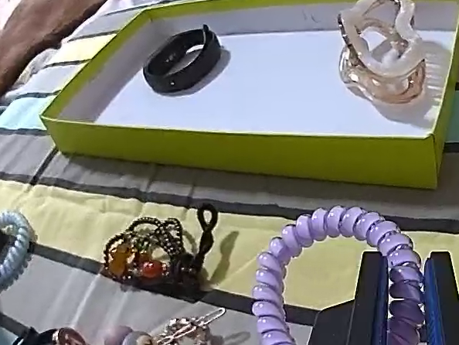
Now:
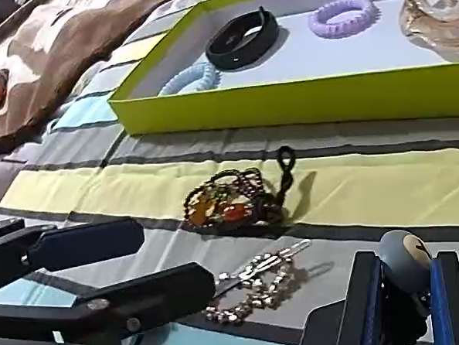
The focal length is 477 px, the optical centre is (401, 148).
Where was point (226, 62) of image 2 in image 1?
[162, 85]
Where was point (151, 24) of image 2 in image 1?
[101, 19]
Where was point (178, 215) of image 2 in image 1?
[100, 257]
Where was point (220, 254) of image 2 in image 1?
[138, 309]
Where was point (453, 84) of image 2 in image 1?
[384, 155]
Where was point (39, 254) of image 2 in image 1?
moved
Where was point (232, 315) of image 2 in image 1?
out of view
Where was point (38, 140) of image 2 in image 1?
out of view
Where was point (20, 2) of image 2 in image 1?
out of view
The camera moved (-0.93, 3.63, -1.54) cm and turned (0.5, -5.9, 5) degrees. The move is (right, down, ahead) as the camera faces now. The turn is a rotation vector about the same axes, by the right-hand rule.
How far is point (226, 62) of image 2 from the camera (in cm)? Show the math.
Same point in image 1: (162, 85)
Lens distortion: too large to triangulate
Estimated depth ≈ 33.8 cm
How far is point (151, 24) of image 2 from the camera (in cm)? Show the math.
Same point in image 1: (101, 19)
Lens distortion: too large to triangulate
Estimated depth ≈ 51.6 cm
